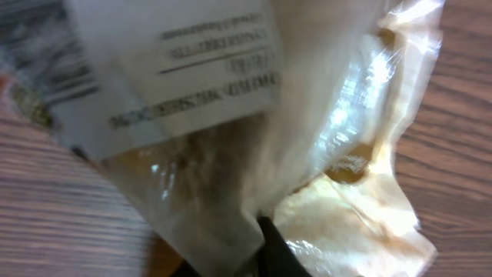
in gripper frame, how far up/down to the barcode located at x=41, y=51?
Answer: 6 cm up
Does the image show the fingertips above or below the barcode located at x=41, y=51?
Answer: below
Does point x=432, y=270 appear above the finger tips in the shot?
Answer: no
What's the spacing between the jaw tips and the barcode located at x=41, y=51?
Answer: 9 cm
